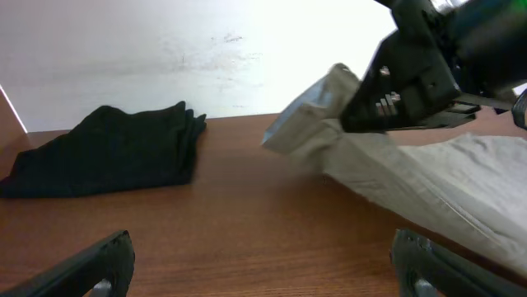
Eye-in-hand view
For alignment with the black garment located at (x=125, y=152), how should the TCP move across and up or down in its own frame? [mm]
246 mm left, 139 mm down
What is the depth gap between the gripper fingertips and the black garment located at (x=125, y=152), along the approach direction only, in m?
0.348 m
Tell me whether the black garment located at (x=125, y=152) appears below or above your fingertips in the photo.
above
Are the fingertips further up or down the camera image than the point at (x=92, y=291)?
up
